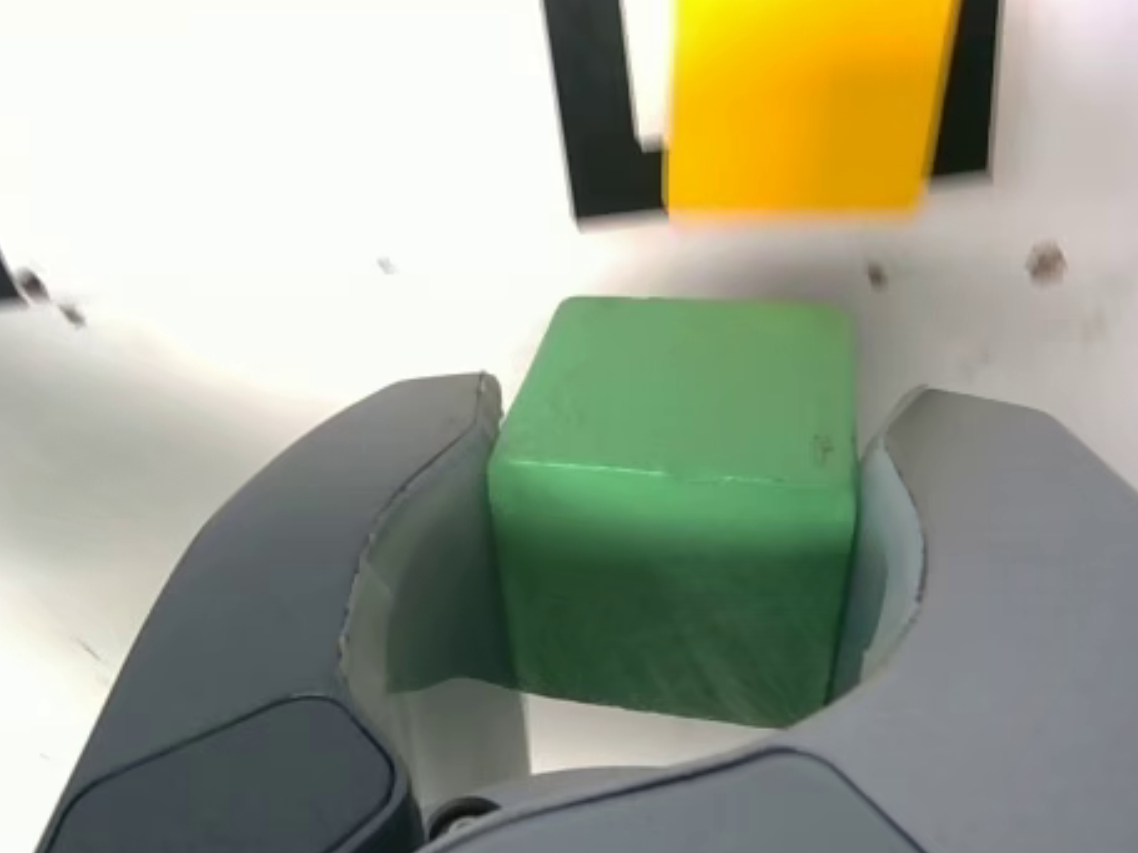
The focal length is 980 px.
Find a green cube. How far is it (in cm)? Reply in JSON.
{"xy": [672, 502], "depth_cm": 10.3}
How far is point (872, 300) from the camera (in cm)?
24.4
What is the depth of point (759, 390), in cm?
11.3
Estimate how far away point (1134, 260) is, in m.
0.227
